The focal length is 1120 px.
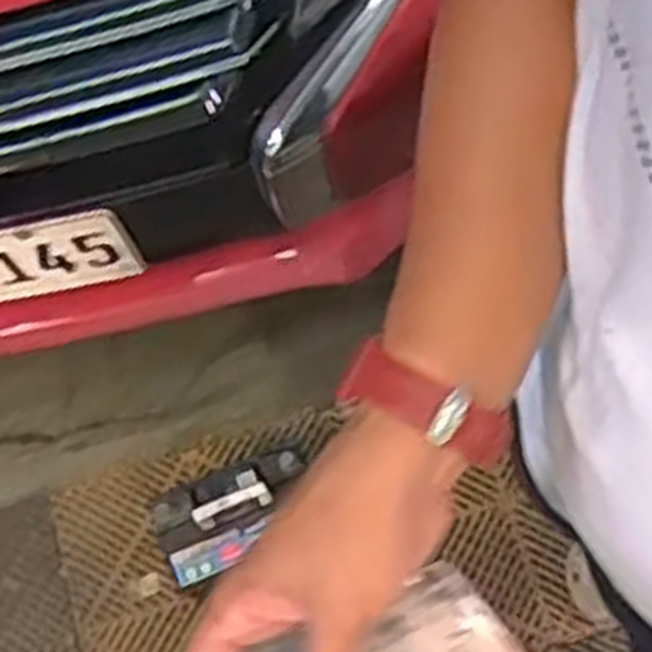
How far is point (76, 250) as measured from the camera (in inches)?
45.90

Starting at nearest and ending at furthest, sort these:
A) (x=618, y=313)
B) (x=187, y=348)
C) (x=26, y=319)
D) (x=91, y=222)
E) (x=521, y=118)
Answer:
(x=618, y=313), (x=521, y=118), (x=91, y=222), (x=26, y=319), (x=187, y=348)

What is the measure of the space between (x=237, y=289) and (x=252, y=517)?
0.890ft

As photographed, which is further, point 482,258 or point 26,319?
point 26,319

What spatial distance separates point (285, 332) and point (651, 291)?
1265 mm

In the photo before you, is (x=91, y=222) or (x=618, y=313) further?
(x=91, y=222)

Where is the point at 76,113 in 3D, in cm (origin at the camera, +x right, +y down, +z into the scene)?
(-21.9, -18.5, 103.2)

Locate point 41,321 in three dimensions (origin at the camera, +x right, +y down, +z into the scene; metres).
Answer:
(-0.327, -0.003, 1.333)

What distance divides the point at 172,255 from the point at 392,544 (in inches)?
33.67

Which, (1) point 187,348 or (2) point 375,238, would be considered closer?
(2) point 375,238

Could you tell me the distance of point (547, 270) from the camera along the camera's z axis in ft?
1.541

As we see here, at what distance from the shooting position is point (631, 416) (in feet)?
1.385

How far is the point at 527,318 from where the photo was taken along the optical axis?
1.544 ft

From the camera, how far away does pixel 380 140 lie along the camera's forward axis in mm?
1226

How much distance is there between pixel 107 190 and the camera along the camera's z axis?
1.090 metres

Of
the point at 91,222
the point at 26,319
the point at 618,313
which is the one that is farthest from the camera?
the point at 26,319

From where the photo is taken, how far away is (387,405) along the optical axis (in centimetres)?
46.9

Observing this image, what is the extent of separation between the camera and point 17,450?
1.603 m

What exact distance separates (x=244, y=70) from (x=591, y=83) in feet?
2.151

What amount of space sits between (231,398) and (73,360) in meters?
0.226

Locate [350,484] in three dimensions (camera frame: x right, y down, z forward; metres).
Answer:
(0.010, 0.065, 0.455)

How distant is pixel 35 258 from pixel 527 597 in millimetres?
744

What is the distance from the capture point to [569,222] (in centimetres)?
46.5
